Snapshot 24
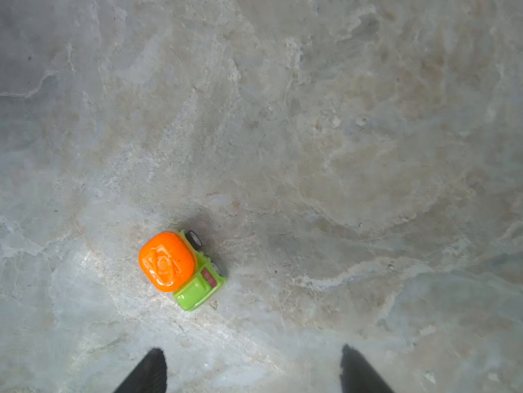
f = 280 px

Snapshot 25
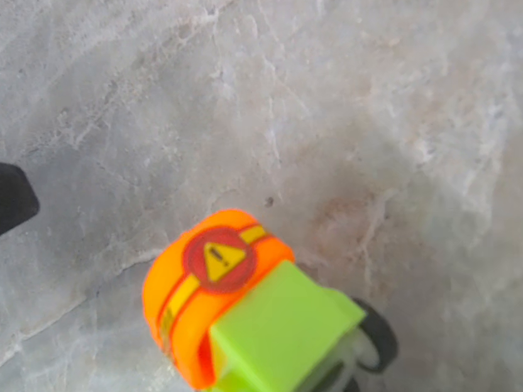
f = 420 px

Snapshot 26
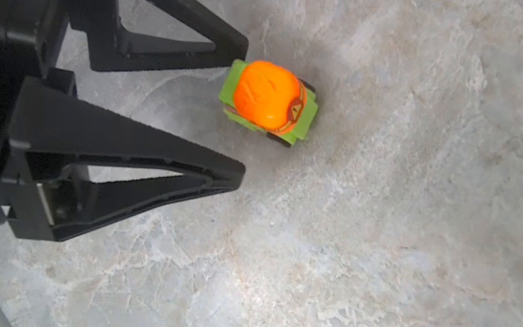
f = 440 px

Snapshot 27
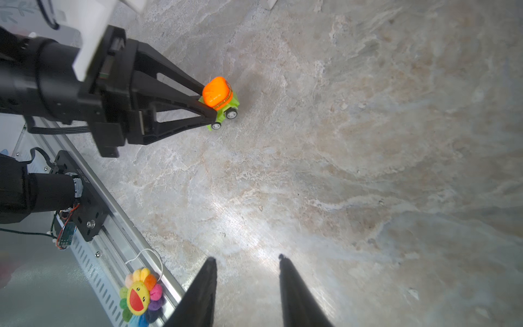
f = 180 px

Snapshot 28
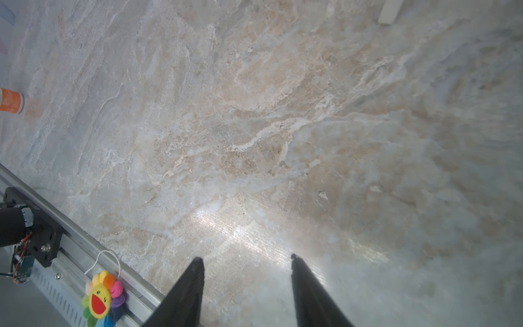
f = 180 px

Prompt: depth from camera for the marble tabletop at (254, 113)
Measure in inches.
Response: 8.0 inches

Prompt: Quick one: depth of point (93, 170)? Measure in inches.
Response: 11.7 inches

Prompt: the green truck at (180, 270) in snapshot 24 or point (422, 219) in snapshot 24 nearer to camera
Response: The green truck at (180, 270) in snapshot 24

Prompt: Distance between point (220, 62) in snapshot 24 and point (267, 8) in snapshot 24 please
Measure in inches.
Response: 1.8 inches

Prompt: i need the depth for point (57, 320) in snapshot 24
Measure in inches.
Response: 7.2 inches

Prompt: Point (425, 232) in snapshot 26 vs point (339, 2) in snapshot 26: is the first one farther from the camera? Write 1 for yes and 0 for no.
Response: 0

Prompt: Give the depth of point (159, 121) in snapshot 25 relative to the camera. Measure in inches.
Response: 5.0 inches

